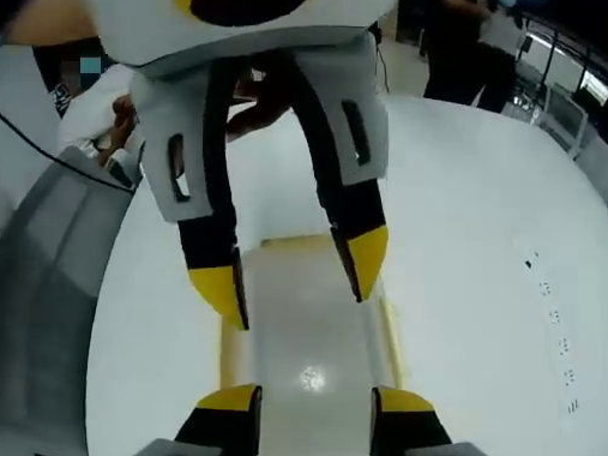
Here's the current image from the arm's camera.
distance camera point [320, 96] 8.6 centimeters from the camera.
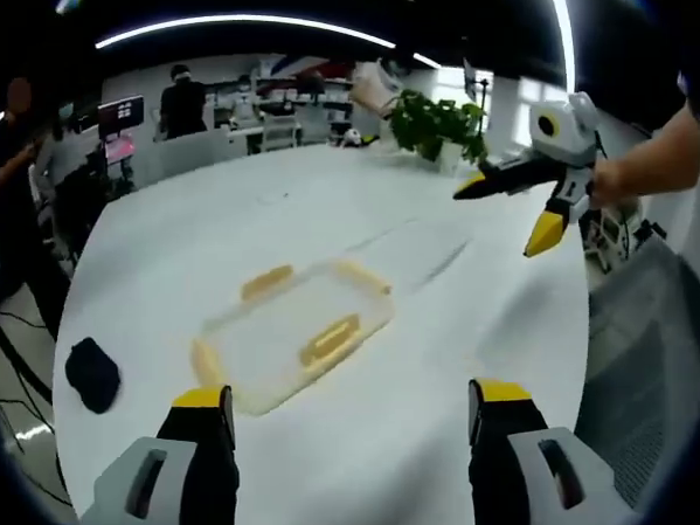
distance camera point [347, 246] 34.3 centimeters from the camera.
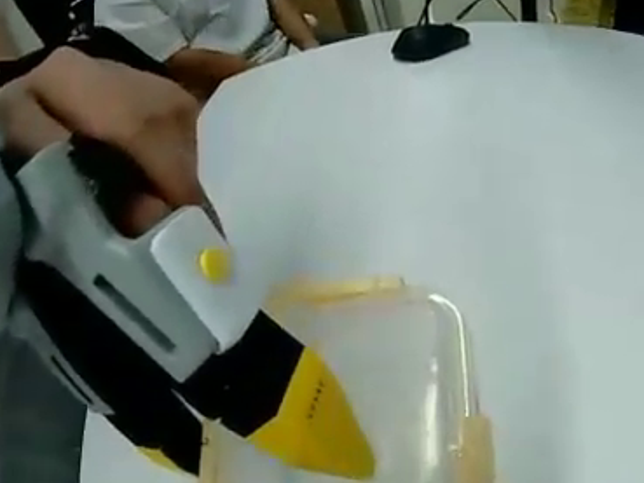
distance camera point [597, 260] 19.1 centimeters from the camera.
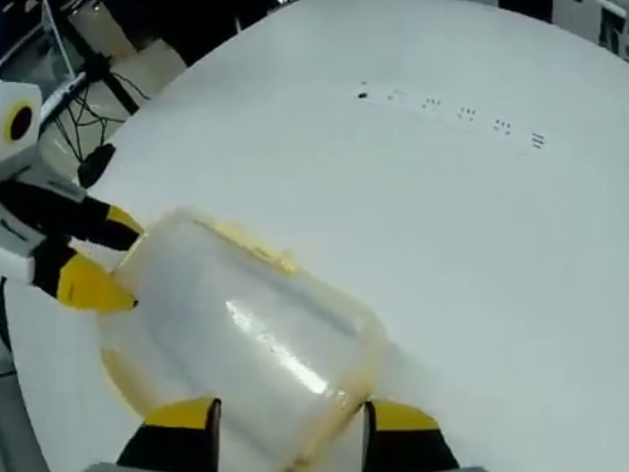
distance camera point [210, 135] 38.9 centimeters from the camera.
